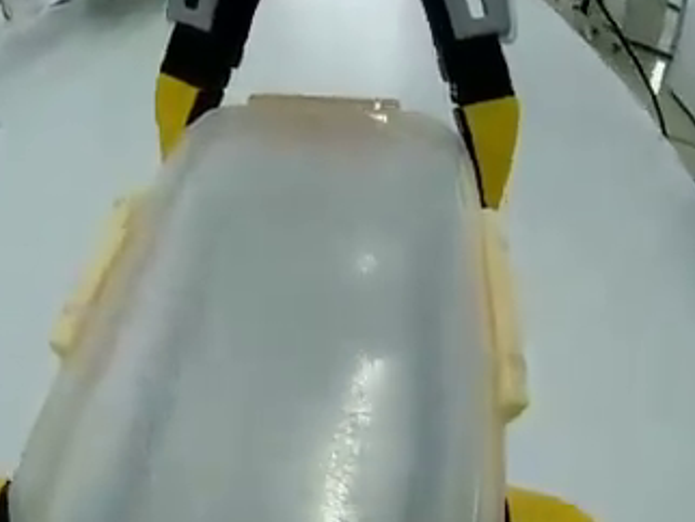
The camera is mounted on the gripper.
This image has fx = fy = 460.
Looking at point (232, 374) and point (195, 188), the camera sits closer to point (232, 374).
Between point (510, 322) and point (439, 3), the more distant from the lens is point (439, 3).
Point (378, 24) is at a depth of forty-three centimetres.
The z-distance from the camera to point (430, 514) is seven centimetres.
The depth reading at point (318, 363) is nine centimetres.
